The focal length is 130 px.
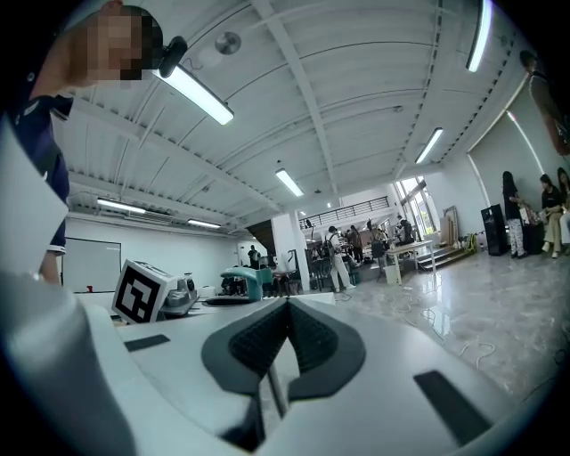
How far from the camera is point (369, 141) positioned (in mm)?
2110

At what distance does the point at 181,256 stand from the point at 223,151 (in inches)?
154.73

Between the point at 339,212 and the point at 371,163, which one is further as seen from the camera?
the point at 339,212

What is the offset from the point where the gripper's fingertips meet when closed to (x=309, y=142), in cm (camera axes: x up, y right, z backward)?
(155.7, 38.4, -198.4)

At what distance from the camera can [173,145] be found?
1433 mm

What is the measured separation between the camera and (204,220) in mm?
4051

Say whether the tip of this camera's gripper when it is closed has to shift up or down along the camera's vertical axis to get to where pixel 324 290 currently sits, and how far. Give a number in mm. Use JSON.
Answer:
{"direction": "down", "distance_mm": 1694}

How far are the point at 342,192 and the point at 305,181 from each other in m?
1.333

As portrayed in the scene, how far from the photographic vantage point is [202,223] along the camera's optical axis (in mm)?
3735

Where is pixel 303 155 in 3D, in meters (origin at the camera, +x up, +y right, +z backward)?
(1.422, 0.296, -2.386)

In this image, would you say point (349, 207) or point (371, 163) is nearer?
point (371, 163)

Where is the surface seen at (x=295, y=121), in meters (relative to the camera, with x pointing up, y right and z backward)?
(1.561, 0.107, -1.640)

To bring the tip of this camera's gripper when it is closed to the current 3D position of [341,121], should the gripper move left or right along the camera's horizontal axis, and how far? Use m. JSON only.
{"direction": "right", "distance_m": 0.846}

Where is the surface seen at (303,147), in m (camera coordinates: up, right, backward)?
(1.466, 0.276, -2.179)

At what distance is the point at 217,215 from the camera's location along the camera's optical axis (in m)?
4.072

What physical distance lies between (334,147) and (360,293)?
3.099 m

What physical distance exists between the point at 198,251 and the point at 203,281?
3.766ft

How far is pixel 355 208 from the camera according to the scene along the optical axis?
6109 mm

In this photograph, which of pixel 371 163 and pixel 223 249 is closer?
pixel 371 163

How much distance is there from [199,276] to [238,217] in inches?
103.44

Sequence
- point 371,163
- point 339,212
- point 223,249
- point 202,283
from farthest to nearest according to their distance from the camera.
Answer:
1. point 339,212
2. point 223,249
3. point 202,283
4. point 371,163

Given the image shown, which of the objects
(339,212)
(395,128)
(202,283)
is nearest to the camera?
(395,128)

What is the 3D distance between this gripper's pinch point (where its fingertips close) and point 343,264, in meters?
3.511

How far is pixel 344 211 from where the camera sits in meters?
6.193

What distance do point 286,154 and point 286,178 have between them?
0.452 meters

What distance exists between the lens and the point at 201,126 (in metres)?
1.367

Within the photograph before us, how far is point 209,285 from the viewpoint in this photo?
14.797ft
